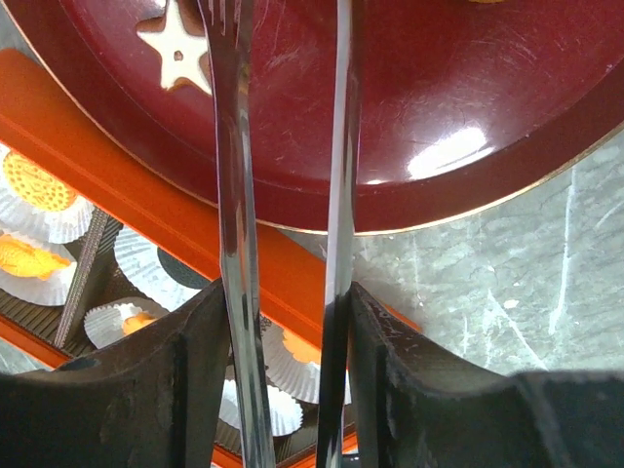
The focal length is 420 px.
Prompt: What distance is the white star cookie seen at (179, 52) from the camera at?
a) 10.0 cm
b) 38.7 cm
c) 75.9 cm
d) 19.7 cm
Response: d) 19.7 cm

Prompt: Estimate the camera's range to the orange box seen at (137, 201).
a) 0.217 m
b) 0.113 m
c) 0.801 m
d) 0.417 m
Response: a) 0.217 m

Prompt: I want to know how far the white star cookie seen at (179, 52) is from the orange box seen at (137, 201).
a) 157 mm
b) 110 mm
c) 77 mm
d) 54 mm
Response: c) 77 mm

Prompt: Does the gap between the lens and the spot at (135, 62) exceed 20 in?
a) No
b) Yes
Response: a) No

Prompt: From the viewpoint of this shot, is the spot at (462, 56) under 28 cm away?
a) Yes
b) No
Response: a) Yes

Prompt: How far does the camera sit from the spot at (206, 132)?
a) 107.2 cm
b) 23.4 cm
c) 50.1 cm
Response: b) 23.4 cm

